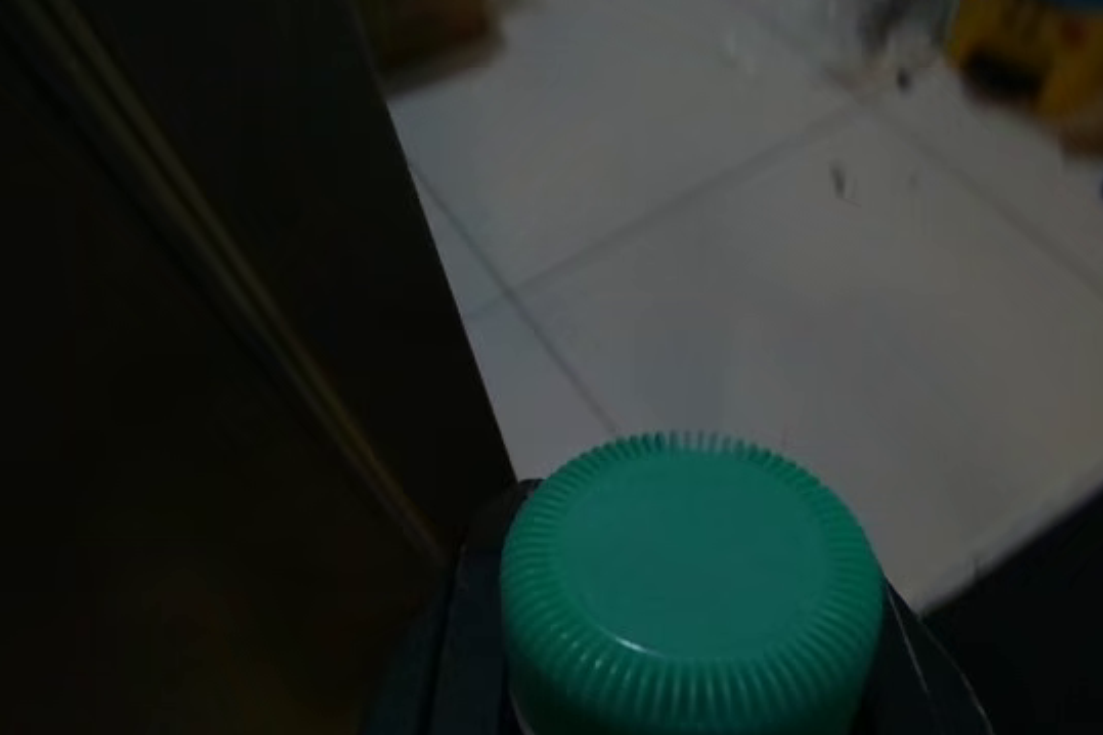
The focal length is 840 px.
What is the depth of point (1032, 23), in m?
1.042
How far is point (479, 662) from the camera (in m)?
0.074
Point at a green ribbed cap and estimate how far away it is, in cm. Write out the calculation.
Pixel: (692, 586)
Edges: (506, 625), (878, 625)
Size in the image = 878 - 506 = 372 px
Real size ≈ 2.9 cm
Distance = focal length · real size / size in the image = 840 · 2.9 / 372 = 6.5 cm
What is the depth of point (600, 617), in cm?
6.3
